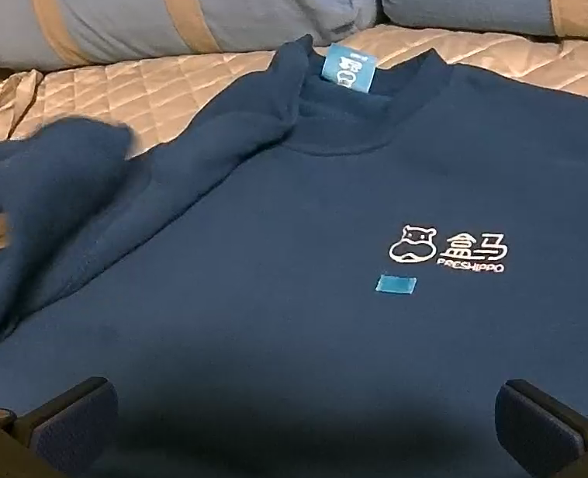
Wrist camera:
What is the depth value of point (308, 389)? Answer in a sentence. Point (308, 389) appears at a camera distance of 242 mm.
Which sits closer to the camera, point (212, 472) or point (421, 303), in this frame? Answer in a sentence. Point (212, 472) and point (421, 303) differ in depth, and the closer of them is point (212, 472).
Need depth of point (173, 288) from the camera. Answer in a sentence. Point (173, 288) sits 316 mm from the camera.
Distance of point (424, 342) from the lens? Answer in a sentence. The z-distance from the camera to point (424, 342) is 245 mm.
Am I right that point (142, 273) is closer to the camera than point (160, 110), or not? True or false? true
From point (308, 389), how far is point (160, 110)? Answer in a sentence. Between point (308, 389) and point (160, 110), the distance is 382 mm.
